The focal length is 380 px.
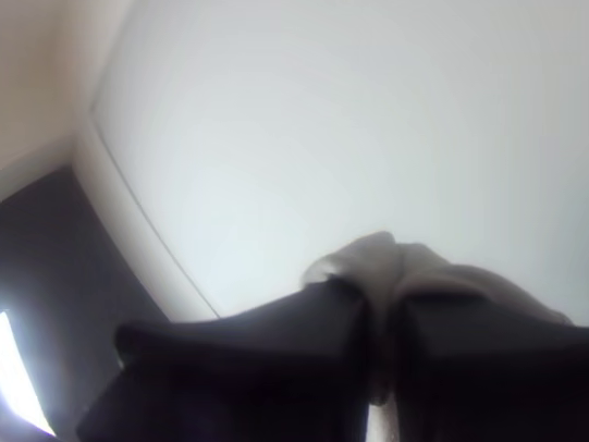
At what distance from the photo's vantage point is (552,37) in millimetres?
355

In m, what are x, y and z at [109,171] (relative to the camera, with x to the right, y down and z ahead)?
(-0.763, -0.171, 1.379)

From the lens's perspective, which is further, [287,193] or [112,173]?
[112,173]

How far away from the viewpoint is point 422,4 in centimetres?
44.2

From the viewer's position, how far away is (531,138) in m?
0.442

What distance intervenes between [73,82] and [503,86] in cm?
154.5

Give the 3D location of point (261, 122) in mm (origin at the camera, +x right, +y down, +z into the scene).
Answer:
(-71, -198, 747)

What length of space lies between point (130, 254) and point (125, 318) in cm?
31.9

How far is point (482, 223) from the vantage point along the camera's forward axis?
557 millimetres

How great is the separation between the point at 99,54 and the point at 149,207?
55.5 centimetres

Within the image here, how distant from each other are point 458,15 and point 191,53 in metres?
0.602

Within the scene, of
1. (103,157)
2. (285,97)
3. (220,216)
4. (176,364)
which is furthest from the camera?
(103,157)

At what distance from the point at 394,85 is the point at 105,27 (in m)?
0.985

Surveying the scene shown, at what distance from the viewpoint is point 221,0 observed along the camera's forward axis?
25.96 inches

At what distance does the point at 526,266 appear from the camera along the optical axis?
543mm

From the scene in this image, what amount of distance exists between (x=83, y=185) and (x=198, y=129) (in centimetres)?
120.4

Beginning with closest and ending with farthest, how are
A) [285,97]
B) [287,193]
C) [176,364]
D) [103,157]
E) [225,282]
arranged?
1. [176,364]
2. [285,97]
3. [287,193]
4. [225,282]
5. [103,157]

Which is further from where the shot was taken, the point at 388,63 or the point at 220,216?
the point at 220,216

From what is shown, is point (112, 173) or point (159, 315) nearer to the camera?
point (112, 173)

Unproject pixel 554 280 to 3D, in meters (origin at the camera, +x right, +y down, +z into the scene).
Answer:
(0.432, 0.116, 0.520)

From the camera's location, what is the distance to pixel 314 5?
54.8cm

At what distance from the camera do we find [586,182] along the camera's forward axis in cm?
41.7

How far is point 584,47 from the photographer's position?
333 millimetres
